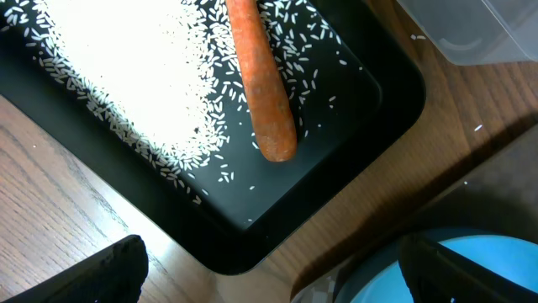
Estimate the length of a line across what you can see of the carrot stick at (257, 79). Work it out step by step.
Physical size ~ 2.4 cm
Edges: (243, 83), (278, 75)
Apparent size = sqrt((278 - 243)**2 + (83 - 75)**2) = 36 px
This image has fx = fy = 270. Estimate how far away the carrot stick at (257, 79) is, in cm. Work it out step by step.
Depth = focal length * physical size / apparent size = 270 * 2.4 / 36 = 18.0 cm
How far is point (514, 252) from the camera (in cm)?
20.0
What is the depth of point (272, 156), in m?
0.188
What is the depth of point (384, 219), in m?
0.229
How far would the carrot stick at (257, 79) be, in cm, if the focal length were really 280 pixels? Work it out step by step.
Depth = focal length * physical size / apparent size = 280 * 2.4 / 36 = 18.7 cm
